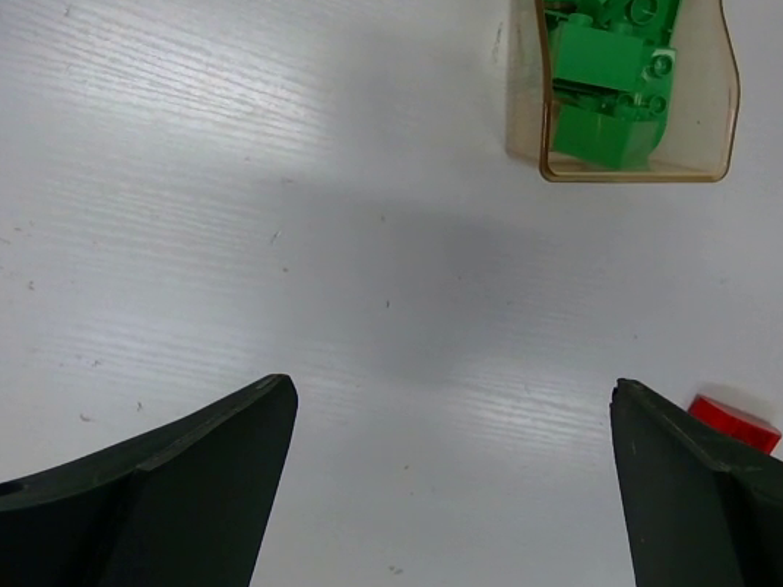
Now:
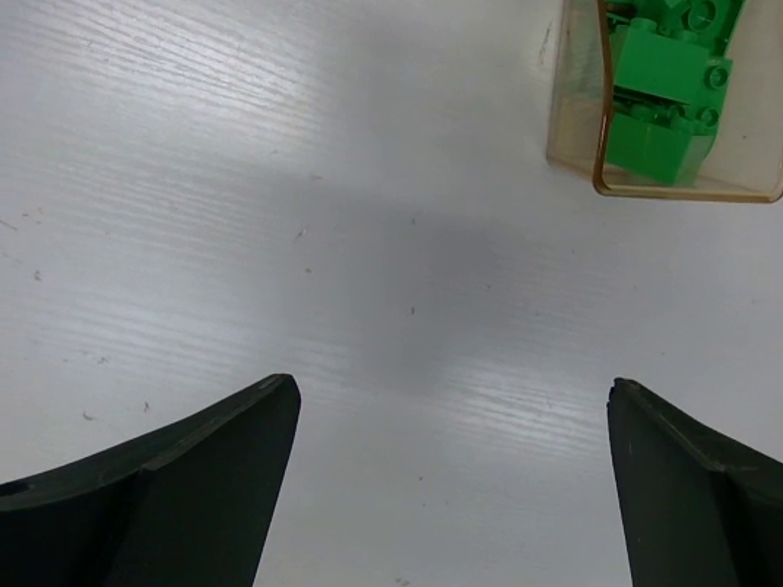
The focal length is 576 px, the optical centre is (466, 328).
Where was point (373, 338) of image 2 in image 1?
[351, 332]
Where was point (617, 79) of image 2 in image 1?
[557, 72]
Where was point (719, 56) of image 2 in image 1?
[664, 46]
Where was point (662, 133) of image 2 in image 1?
[608, 121]
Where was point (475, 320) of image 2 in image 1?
[449, 311]
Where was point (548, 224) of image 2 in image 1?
[513, 215]
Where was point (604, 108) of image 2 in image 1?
[544, 99]
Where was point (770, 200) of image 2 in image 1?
[714, 179]
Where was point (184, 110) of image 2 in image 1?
[160, 124]
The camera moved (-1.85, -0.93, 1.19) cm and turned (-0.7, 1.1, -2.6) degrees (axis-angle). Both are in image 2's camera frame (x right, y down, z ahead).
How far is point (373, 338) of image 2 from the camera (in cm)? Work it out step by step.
Same point in image 1: (351, 332)
Lens distortion: small
Corrected for the turn = (351, 332) rotated by (0.7, -1.1, 2.6) degrees = (340, 319)
Shift in x = 340 - 373 = -33 px
Pixels from centre = 340 - 466 = -126 px
Depth = (focal length * move right - pixels from centre * move ahead) / shift = (576 * (-1.85) - (-126) * 1.19) / (-33) = (-1065.6 - (-149.94)) / (-33) = -915.66 / (-33) = 27.7 cm
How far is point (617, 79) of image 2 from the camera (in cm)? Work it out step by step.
Same point in image 1: (557, 72)
Lens distortion: small
Corrected for the turn = (557, 72) rotated by (0.7, -1.1, 2.6) degrees = (558, 68)
Shift in x = 558 - 617 = -59 px
Pixels from centre = 558 - 466 = 92 px
Depth = (focal length * move right - pixels from centre * move ahead) / shift = (576 * (-1.85) - 92 * 1.19) / (-59) = (-1065.6 - 109.48) / (-59) = -1175.08 / (-59) = 19.9 cm
